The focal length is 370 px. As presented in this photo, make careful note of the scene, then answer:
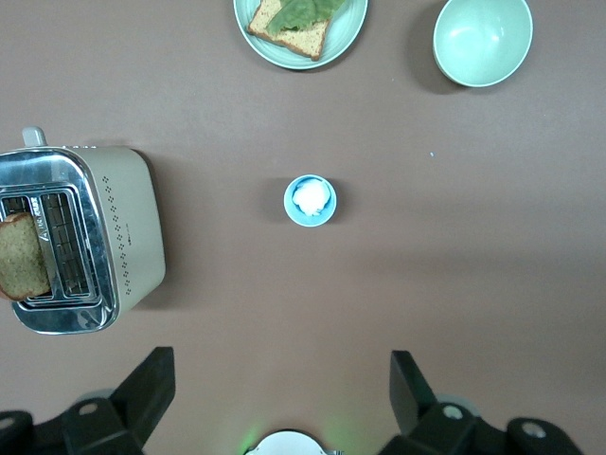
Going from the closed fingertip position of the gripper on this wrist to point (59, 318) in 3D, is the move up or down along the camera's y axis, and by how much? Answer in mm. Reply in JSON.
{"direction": "down", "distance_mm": 58}

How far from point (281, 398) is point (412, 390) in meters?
0.651

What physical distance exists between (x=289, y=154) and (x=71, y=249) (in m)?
0.346

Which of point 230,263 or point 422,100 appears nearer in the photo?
point 422,100

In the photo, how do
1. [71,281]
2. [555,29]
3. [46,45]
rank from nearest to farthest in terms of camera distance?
[71,281] < [555,29] < [46,45]

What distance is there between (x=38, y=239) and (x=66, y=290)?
0.251ft

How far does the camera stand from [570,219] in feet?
1.991

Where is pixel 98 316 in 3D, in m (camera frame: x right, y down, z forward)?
(-0.284, 0.116, 0.499)

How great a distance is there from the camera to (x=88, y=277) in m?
0.487

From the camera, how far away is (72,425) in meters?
0.101

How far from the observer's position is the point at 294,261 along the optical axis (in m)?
0.646

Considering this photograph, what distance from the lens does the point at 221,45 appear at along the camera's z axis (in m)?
0.574

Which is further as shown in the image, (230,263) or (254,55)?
(230,263)

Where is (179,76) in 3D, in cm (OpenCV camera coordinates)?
(-20.4, -25.0, 58.7)

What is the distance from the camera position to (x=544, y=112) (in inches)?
22.55

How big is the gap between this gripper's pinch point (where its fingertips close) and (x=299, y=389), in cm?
58.7

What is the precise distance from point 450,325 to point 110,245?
0.568 m

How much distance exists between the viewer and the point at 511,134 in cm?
58.2

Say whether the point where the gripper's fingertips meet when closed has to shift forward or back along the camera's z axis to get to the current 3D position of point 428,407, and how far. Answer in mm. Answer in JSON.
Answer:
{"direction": "back", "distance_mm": 50}

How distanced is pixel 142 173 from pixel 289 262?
0.281m

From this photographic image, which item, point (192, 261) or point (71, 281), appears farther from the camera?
point (192, 261)

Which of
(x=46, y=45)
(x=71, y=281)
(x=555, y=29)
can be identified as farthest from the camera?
(x=46, y=45)

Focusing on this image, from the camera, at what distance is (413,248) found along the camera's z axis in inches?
24.85

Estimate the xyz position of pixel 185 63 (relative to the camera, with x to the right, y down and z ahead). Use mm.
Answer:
(-193, -269, 582)

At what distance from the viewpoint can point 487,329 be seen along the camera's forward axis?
25.85 inches

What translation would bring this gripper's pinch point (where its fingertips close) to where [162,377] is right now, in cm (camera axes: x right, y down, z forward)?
(-4.5, -0.6, -2.3)

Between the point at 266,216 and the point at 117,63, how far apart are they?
0.342 m
